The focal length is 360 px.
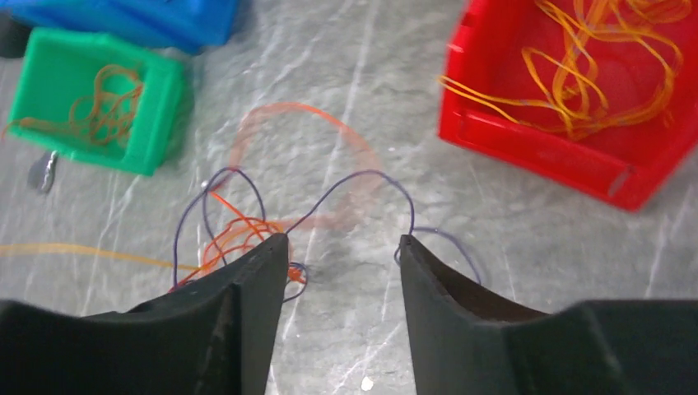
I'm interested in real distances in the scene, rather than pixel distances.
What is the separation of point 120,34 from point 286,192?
0.26 m

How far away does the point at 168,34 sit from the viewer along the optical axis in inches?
13.89

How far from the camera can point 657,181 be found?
17.2 centimetres

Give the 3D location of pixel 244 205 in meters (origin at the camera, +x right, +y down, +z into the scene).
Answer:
(-0.105, 0.009, 0.339)

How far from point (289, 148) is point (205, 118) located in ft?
0.38

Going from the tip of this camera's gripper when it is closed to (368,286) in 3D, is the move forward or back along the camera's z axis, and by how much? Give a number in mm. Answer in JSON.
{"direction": "forward", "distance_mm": 129}

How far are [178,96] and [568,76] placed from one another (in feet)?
1.18

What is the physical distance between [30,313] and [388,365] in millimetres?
263

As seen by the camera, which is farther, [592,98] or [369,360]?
[369,360]

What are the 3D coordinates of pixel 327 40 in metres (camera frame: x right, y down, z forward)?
(-0.025, -0.140, 0.321)

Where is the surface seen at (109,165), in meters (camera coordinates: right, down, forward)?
(-0.238, -0.029, 0.342)

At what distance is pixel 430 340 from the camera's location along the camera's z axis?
8.2 centimetres

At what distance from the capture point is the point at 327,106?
31.3 cm

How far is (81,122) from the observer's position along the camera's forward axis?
0.44 metres

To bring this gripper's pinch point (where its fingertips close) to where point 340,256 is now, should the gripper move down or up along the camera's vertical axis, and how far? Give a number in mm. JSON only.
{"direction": "down", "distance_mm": 31}

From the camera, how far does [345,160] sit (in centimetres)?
29.9

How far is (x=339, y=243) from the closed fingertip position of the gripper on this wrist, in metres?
0.15

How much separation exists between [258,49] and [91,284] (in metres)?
0.34

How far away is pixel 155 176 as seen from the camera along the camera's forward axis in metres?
0.40

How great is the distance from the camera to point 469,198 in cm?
25.4

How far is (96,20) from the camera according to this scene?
1.126ft

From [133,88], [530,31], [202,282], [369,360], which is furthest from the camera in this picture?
[133,88]

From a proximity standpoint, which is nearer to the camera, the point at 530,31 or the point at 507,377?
the point at 507,377

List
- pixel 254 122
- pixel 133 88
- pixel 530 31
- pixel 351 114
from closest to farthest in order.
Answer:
1. pixel 530 31
2. pixel 351 114
3. pixel 254 122
4. pixel 133 88

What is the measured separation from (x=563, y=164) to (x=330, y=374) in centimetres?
22.6

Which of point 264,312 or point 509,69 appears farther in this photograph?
point 509,69

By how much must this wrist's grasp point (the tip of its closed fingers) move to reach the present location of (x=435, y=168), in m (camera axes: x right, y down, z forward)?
(0.065, -0.039, 0.118)
